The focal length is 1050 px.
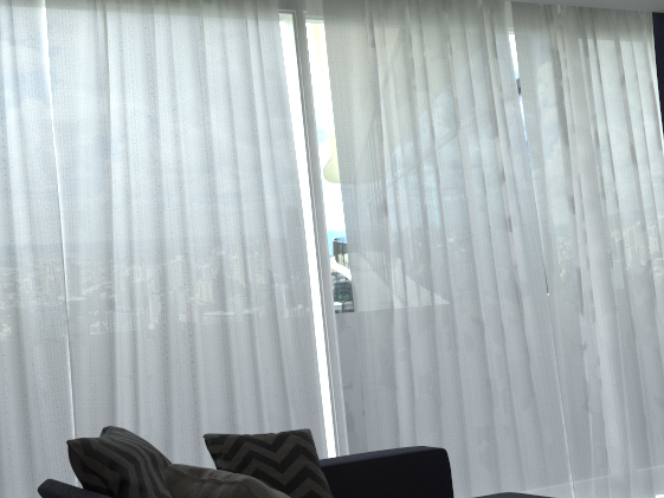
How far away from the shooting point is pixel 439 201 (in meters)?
4.99

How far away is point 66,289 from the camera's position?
4.13 meters

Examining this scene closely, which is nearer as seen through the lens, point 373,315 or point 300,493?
point 300,493

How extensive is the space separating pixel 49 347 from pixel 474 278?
2.03 m

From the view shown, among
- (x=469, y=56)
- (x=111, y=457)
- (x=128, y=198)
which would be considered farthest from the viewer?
(x=469, y=56)

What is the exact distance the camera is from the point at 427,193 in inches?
197

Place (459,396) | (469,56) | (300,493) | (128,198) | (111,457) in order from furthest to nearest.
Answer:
(469,56) > (459,396) > (128,198) > (300,493) > (111,457)

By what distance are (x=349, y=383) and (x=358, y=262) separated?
0.59m

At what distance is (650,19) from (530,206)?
1413 mm

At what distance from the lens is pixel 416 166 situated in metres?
4.93

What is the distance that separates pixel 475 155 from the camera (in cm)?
514

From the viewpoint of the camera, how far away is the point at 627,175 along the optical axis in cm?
561

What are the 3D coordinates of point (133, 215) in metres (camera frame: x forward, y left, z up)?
(4.31, 0.83, 0.14)

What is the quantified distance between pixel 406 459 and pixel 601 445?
1.64 m

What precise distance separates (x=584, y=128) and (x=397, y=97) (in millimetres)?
1134

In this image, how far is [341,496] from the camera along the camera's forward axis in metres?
3.89

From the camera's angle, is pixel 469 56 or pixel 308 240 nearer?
pixel 308 240

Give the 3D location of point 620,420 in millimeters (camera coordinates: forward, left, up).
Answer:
(5367, -1436, -852)

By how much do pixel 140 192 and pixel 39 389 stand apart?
91 centimetres

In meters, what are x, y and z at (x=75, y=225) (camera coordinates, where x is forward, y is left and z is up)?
(4.17, 1.04, 0.10)

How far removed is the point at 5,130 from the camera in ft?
13.2

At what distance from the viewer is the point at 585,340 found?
5278 mm
